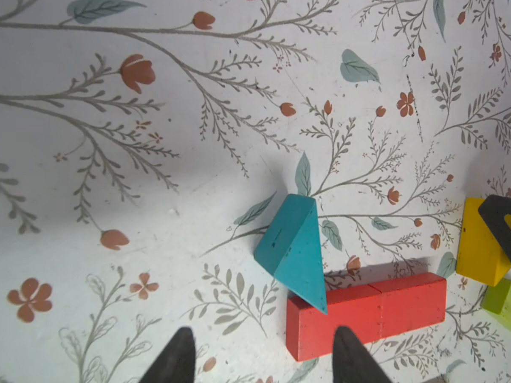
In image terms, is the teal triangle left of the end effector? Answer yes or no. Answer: no
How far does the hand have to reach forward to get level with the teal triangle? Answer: Around 0.05 metres forward.
